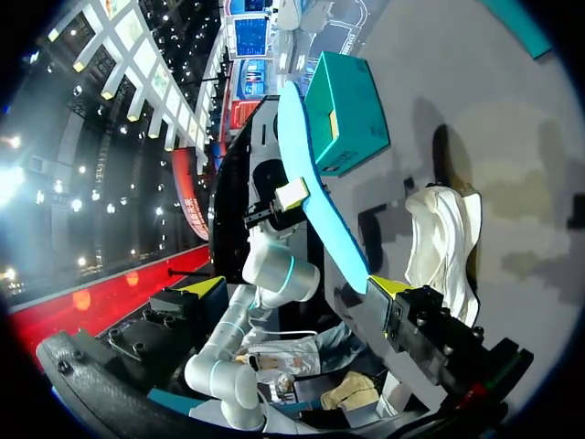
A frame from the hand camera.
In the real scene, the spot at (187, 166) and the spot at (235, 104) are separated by 2.9 metres, point to point.
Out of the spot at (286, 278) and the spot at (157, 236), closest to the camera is the spot at (286, 278).
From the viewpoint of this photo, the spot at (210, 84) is 6.3 metres away.
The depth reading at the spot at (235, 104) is 6.2 metres.
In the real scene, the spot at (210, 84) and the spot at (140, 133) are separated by 3.7 metres, point to point.
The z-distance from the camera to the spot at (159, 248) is 5.5 metres.
